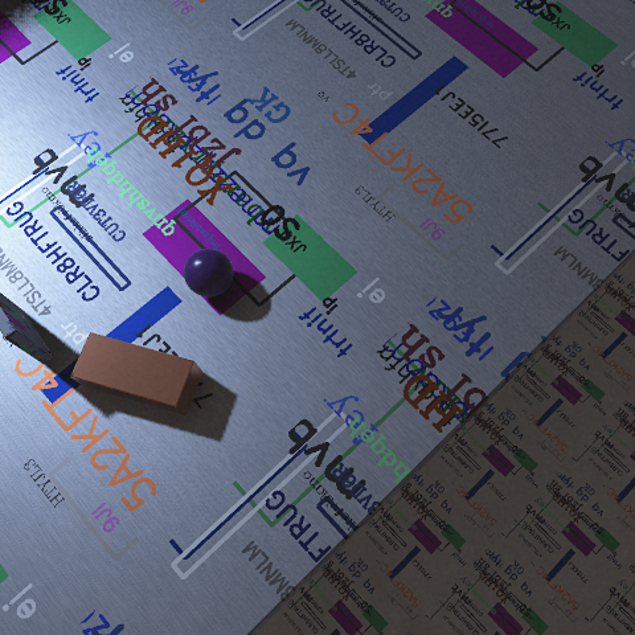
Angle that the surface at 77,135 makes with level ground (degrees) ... 0
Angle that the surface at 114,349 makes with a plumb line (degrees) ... 90
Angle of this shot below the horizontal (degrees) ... 68
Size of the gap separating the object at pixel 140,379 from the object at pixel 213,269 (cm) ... 5.7
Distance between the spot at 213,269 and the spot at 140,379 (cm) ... 10.2
